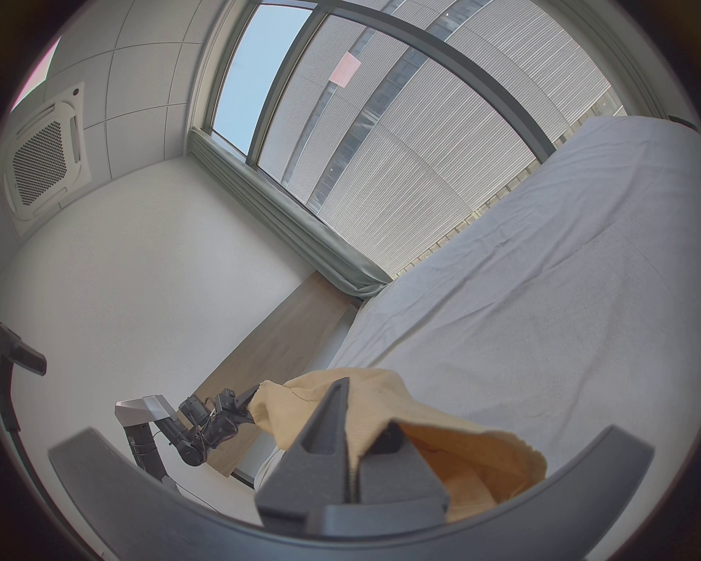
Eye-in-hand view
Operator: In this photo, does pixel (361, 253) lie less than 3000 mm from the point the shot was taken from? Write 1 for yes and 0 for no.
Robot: 1
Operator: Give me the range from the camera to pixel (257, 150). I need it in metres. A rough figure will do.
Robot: Maybe 1.37 m.
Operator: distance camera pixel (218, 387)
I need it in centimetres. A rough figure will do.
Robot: I'd estimate 78 cm.
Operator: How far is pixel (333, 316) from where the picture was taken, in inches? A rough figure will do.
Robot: Roughly 55 in from the viewpoint.
